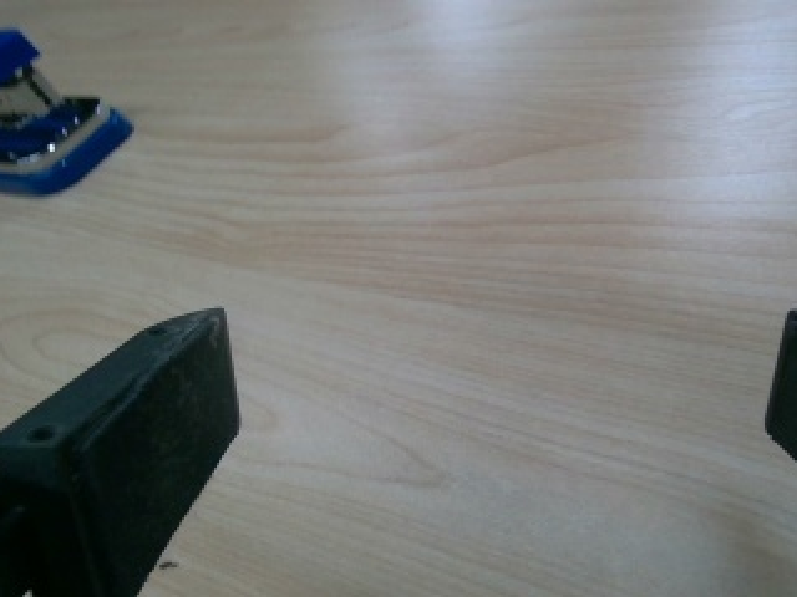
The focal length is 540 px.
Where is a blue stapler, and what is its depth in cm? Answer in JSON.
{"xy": [21, 138], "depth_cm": 24.7}
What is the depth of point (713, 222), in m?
0.159
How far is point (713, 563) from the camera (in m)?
0.103
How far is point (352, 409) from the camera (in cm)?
14.0
